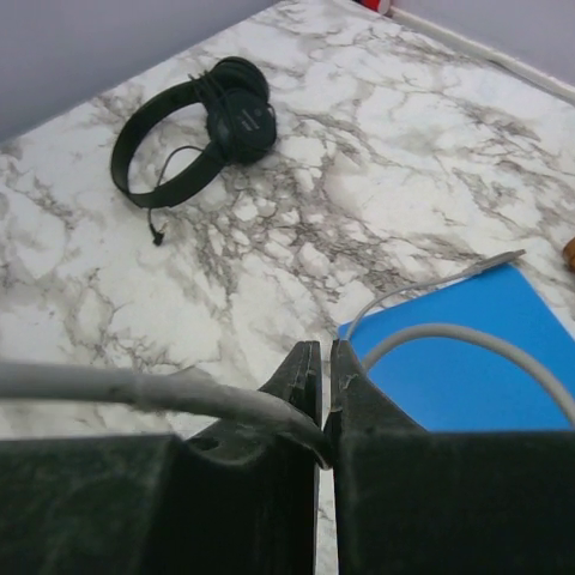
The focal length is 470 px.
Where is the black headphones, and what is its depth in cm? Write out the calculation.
Pixel: (235, 92)
Opposite edges: (112, 180), (268, 93)
Apparent size = sqrt((268 - 112)^2 + (180 - 93)^2) = 179 px
Physical size: about 18.1 cm
Distance from the camera = focal length * physical size / apparent size = 470 * 18.1 / 179 = 47.5 cm
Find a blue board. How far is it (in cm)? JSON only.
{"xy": [436, 377], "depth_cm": 34.2}
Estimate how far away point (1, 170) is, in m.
0.511
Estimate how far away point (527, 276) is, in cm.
39.5
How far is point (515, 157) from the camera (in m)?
0.472
